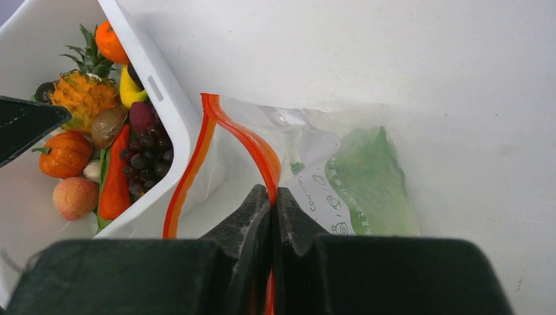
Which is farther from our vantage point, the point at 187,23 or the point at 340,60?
the point at 187,23

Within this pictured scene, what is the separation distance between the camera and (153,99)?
1.002 feet

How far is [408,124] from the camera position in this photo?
1.155 ft

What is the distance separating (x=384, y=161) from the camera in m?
0.339

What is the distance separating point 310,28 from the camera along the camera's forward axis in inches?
16.61

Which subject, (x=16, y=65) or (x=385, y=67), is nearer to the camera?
(x=385, y=67)

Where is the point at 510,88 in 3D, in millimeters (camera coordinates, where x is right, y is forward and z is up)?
(270, 322, 77)

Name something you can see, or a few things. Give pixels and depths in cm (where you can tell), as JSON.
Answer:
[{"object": "red zipper", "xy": [242, 138]}, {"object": "lettuce", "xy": [374, 178], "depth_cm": 33.5}, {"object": "small pumpkin", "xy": [61, 155], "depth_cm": 43.8}]

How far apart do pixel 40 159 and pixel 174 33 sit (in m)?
0.306

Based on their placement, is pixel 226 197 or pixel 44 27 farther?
pixel 44 27

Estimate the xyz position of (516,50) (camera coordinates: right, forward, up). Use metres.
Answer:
(0.281, 0.327, 0.124)

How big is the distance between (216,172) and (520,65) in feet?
1.300

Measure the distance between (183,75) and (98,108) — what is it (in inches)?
5.76

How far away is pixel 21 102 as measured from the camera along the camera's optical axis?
0.239 metres

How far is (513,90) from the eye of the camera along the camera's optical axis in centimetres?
32.0

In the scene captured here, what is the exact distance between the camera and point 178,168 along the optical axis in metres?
0.280

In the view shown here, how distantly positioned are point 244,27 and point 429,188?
0.365 m

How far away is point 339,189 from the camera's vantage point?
341 mm
